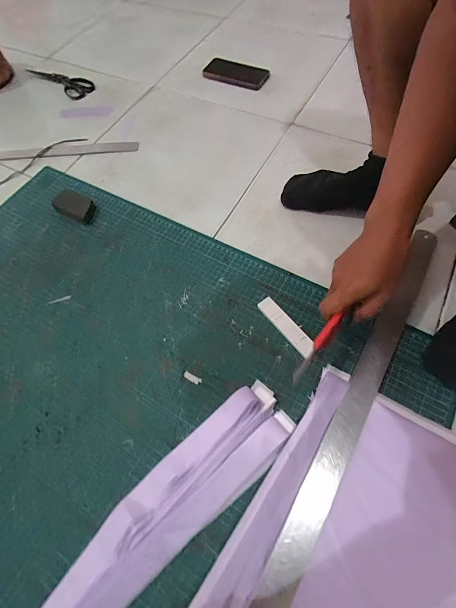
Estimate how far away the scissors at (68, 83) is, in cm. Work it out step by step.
Opposite edges: (27, 72), (93, 83)
Physical size across the line of sight ≈ 18.9 cm
Apparent size = √((93 − 27)² + (83 − 72)²) = 67 px
Focal length ≈ 290 px
Depth = focal length × physical size ÷ apparent size = 290 × 18.9 ÷ 67 = 81.8 cm
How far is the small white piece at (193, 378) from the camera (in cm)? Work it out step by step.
Opposite edges: (183, 373), (201, 383)
Physical size across the line of sight ≈ 3.1 cm
Apparent size = √((201 − 183)² + (383 − 373)²) = 21 px
Depth = focal length × physical size ÷ apparent size = 290 × 3.1 ÷ 21 = 42.8 cm
